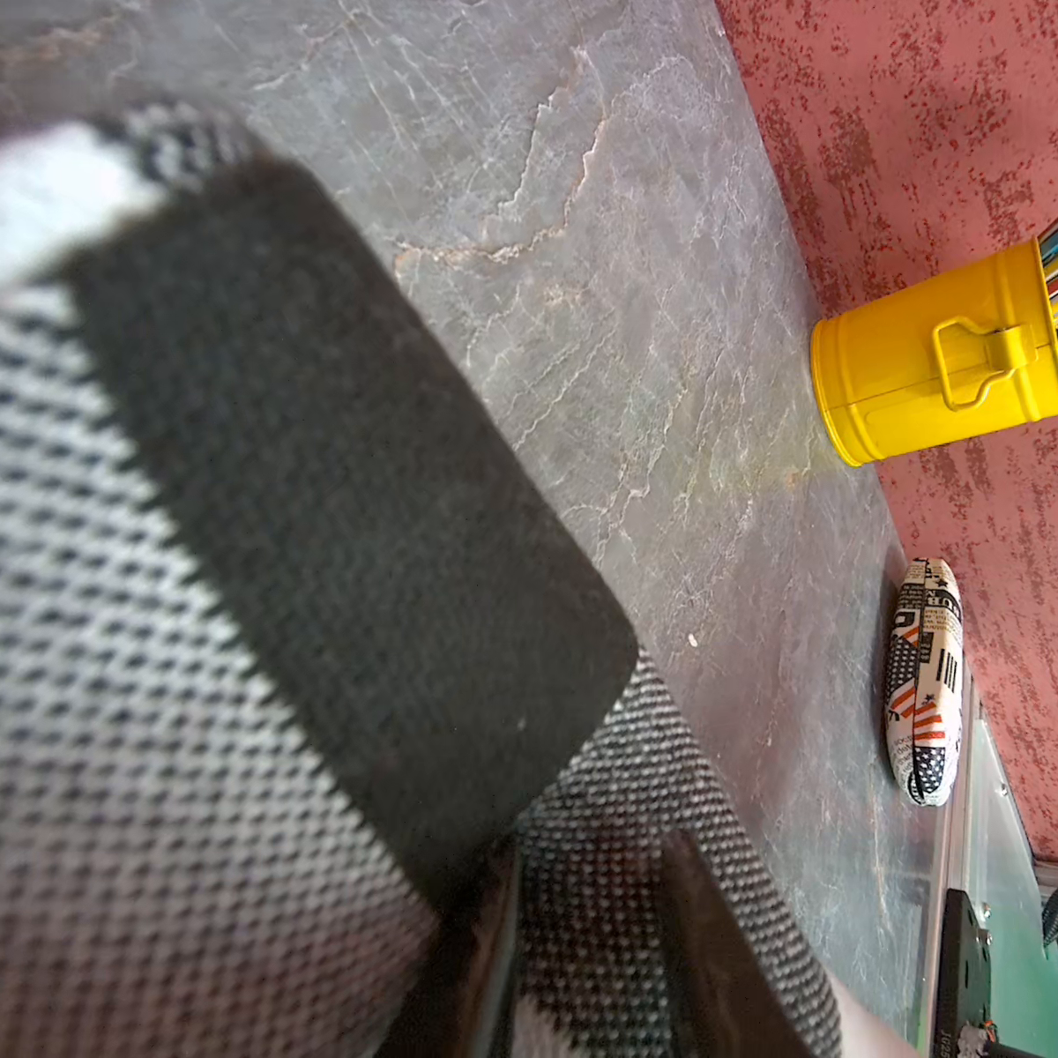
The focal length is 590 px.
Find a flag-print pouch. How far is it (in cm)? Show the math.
Pixel: (926, 682)
Endpoints: (923, 559), (923, 806)
Size in pixels = 806 - 559 = 247 px
True size ~ 14.9 cm
Depth = focal length * true size / size in pixels = 590 * 14.9 / 247 = 35.6 cm
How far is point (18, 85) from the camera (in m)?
0.094
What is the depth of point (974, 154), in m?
0.367
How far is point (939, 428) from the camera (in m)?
0.334
